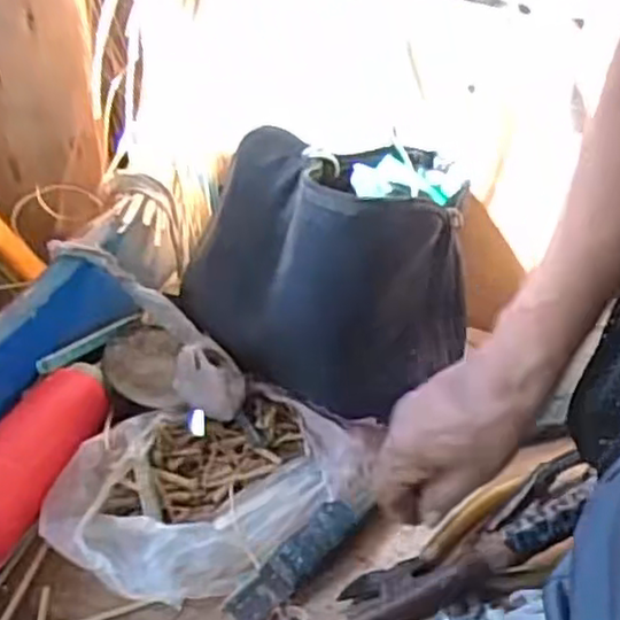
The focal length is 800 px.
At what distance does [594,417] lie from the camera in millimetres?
414

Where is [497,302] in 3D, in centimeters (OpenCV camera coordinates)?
(14.9, -0.6, 62.3)

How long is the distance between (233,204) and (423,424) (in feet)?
0.736

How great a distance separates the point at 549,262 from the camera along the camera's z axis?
393mm

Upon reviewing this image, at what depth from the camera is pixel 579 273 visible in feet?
1.269

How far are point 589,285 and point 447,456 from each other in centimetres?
11.9

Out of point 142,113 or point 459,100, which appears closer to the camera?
point 459,100

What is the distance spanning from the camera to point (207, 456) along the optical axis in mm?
544

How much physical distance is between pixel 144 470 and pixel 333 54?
356 millimetres

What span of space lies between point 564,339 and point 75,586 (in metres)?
0.322

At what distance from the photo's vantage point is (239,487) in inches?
20.93

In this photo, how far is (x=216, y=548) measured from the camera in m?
0.477

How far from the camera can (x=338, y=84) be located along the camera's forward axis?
65.7cm

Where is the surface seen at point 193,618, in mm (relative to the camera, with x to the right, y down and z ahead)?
(-68, 181, 471)

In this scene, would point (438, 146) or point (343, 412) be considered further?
point (438, 146)

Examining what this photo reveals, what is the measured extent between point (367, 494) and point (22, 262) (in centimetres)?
38.7

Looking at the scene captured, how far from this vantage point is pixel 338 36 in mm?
639

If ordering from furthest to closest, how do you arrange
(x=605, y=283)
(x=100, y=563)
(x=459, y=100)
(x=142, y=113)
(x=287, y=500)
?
(x=142, y=113) > (x=459, y=100) > (x=287, y=500) > (x=100, y=563) > (x=605, y=283)

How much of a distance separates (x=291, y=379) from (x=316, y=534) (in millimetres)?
111

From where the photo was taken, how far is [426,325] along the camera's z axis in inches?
21.52

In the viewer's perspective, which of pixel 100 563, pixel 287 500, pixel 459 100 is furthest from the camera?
pixel 459 100

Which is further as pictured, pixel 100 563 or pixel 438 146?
pixel 438 146

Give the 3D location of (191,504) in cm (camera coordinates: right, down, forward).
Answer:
(-7.7, 12.7, 52.7)
